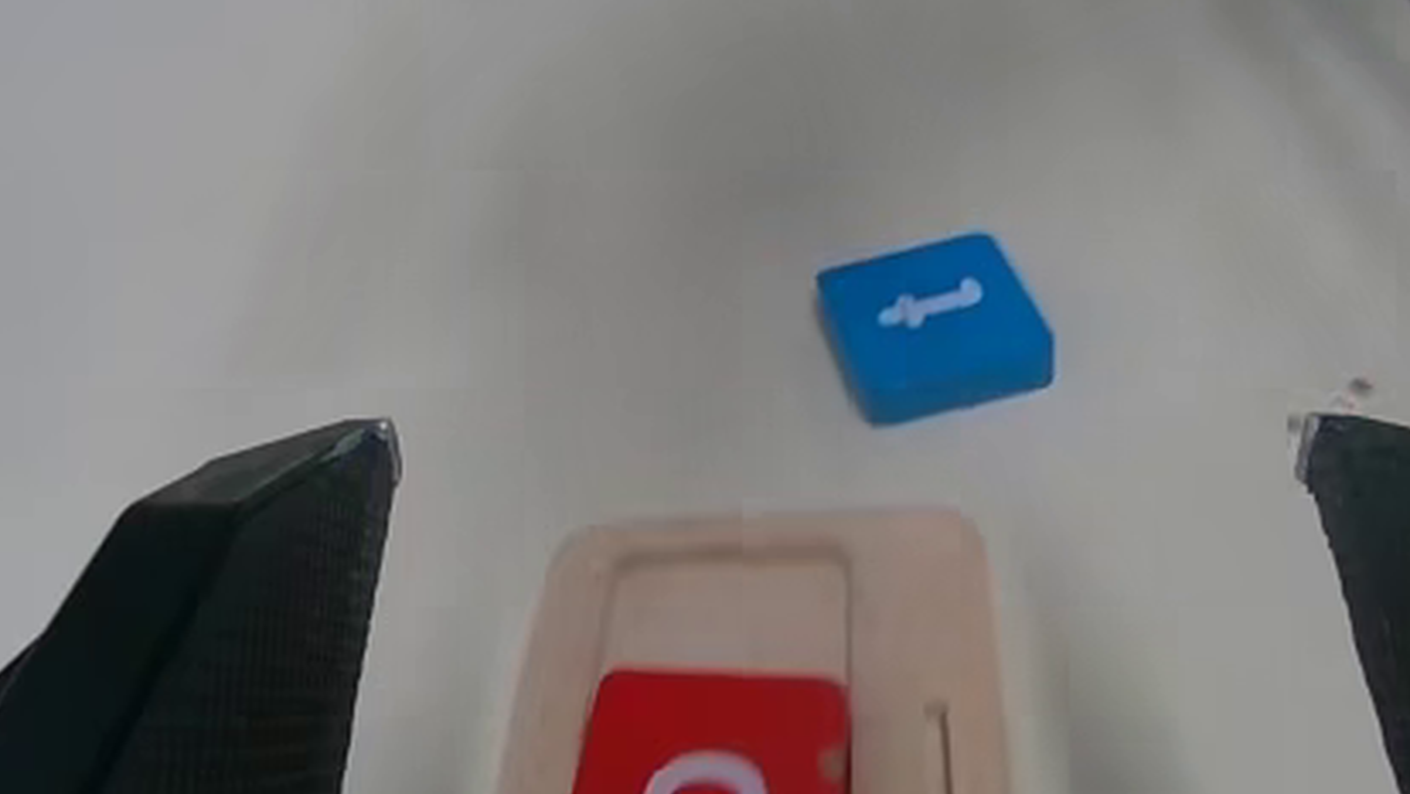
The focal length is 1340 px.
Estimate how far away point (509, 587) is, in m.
0.194
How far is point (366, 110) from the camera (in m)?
0.307
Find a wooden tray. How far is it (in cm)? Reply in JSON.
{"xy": [873, 604], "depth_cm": 17.6}
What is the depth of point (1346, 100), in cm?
25.8
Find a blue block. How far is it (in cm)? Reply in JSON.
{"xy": [934, 325], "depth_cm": 21.4}
